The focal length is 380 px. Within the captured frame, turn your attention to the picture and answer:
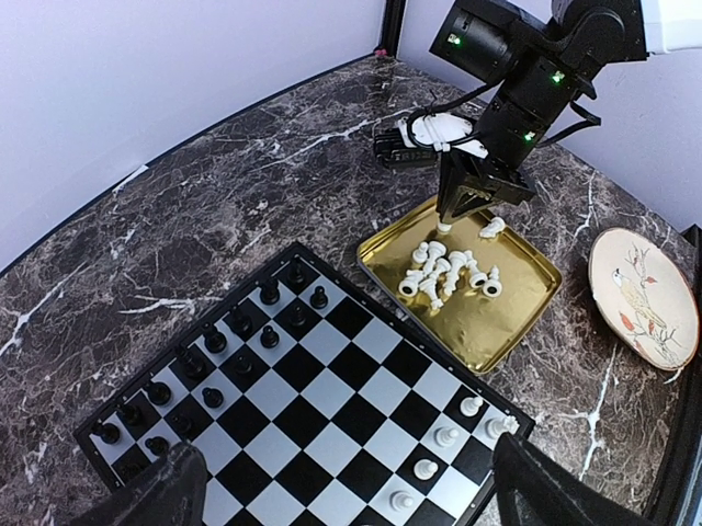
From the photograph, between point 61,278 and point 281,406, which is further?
point 61,278

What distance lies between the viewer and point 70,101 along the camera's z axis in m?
0.327

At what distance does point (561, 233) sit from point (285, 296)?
1.152ft

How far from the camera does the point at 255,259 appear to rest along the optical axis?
1.225 ft

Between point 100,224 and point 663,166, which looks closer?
point 100,224

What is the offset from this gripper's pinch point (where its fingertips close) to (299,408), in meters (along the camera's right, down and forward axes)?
(-0.035, 0.057, 0.184)

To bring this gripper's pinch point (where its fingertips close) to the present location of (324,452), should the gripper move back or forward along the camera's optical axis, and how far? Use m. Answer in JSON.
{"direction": "forward", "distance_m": 0.165}

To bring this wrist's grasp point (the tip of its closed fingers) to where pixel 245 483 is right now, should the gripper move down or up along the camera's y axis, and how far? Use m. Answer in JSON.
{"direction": "down", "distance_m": 0.107}

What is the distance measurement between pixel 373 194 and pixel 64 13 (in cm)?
41.4

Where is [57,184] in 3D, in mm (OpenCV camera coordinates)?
(-356, -100, 372)

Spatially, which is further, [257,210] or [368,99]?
[368,99]

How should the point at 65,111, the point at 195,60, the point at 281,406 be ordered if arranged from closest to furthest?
the point at 281,406 → the point at 65,111 → the point at 195,60

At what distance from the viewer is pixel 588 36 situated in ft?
0.614

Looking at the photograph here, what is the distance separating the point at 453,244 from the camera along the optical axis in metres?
0.398

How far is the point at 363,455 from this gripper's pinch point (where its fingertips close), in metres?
0.188

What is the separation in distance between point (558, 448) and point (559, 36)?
0.344 meters

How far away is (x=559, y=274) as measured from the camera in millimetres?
371

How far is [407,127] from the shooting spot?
30.2cm

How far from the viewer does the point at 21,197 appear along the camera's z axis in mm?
335

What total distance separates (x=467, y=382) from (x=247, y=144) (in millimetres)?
395

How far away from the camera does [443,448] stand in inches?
10.35

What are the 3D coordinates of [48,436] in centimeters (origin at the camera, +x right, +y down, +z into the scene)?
(-26.7, 15.7, 24.5)

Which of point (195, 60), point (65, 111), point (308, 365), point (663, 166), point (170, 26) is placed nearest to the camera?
point (308, 365)

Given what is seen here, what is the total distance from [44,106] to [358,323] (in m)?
0.413

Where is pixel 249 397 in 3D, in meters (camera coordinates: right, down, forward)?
(-0.072, 0.104, 0.277)

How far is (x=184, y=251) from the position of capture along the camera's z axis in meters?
0.372

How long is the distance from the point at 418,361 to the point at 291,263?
14.6 centimetres
